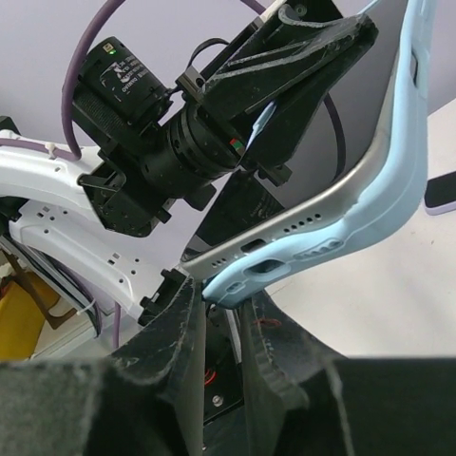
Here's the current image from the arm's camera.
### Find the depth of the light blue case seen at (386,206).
approximately 8.4 centimeters

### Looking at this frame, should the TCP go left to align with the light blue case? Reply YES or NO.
NO

